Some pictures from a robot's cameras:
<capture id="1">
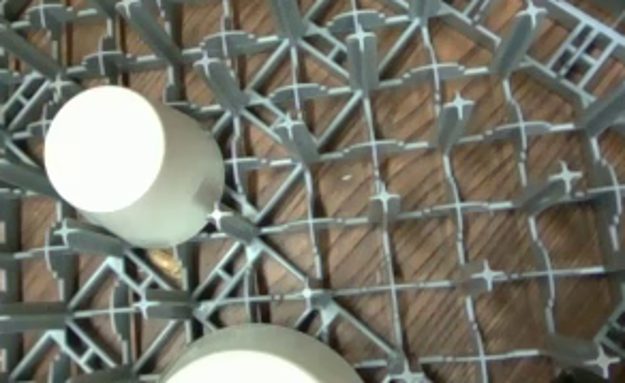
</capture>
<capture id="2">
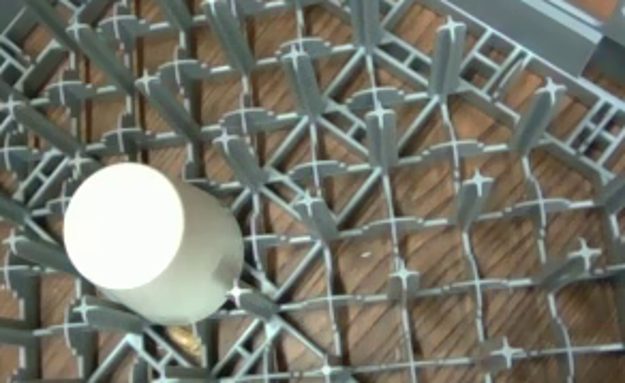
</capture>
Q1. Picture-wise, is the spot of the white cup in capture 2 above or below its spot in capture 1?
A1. below

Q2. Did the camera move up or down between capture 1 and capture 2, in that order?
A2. up

